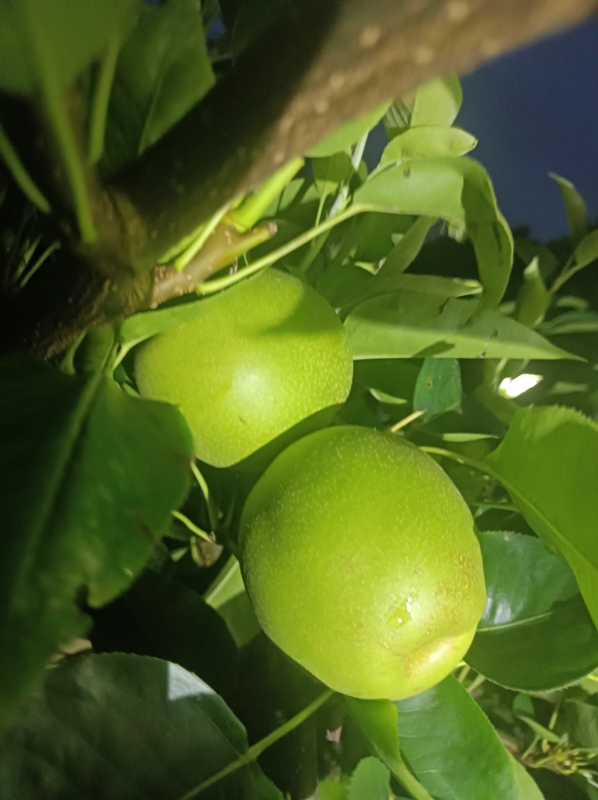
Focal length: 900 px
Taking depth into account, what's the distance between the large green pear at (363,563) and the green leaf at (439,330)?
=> 7.6 centimetres
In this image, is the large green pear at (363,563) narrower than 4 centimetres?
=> No
